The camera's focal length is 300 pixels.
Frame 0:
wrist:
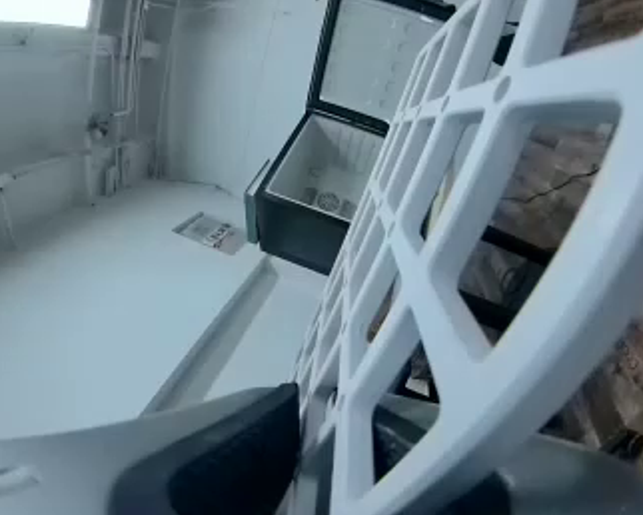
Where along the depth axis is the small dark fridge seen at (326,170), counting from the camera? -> around 3.6 ft
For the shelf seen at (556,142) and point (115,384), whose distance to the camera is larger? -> the shelf seen at (556,142)
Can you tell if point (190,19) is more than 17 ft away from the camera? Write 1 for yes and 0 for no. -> 0
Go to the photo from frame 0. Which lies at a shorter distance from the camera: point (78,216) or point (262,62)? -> point (78,216)
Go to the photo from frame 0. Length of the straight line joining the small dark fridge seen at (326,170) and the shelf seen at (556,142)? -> around 4.3 ft
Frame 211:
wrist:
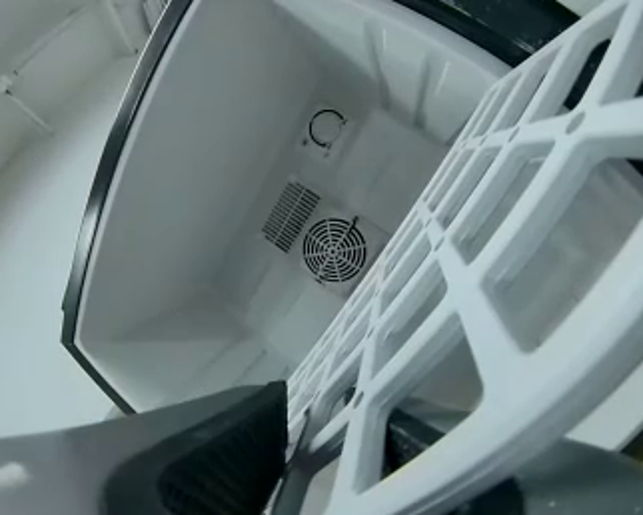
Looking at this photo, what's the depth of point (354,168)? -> around 1.1 ft
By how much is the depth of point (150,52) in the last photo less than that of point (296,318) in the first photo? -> 5.6 ft
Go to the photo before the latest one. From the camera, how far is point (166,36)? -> around 7.1 ft
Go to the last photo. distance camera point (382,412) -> around 0.3 ft
